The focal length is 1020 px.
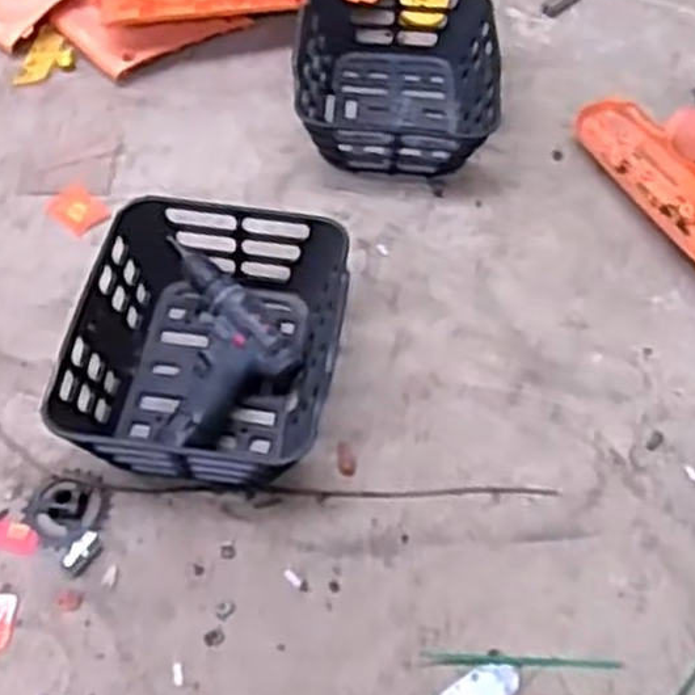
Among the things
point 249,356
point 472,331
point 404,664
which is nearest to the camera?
point 404,664

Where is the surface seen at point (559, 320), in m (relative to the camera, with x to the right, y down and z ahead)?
(0.273, -0.036, 1.317)

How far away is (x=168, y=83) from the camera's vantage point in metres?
1.558

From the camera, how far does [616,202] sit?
1451 millimetres

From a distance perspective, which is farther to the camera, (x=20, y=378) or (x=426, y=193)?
(x=426, y=193)

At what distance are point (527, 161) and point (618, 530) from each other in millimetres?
591

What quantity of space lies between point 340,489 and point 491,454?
0.177m

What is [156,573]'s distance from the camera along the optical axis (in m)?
1.081

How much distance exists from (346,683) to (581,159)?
83.9cm

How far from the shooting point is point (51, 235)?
53.43 inches

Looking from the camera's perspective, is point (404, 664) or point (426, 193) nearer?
point (404, 664)

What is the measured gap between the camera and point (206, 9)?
1.570 meters

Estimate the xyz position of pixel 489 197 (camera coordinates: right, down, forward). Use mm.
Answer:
(205, -216, 1452)

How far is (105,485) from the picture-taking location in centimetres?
114.8

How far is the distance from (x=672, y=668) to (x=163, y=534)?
0.529 m

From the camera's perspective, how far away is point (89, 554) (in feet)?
3.560

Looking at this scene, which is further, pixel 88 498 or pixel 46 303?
pixel 46 303

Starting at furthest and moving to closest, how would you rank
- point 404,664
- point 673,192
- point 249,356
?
point 673,192 > point 249,356 > point 404,664

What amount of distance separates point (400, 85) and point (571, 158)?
293 mm

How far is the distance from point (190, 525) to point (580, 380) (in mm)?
494

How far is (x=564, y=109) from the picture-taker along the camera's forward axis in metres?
1.575

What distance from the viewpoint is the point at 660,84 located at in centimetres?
162.6

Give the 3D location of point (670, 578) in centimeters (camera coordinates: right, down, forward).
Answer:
(34.2, 24.2, 111.4)
